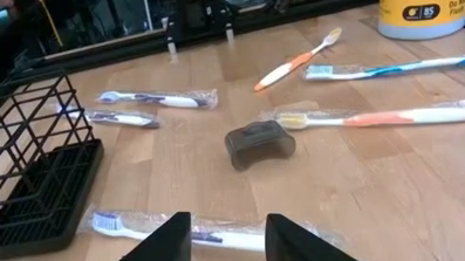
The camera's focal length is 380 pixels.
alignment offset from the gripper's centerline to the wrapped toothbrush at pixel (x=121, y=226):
Left: 7 cm; down: 10 cm.
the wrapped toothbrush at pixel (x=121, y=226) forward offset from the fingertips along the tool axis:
18 cm.
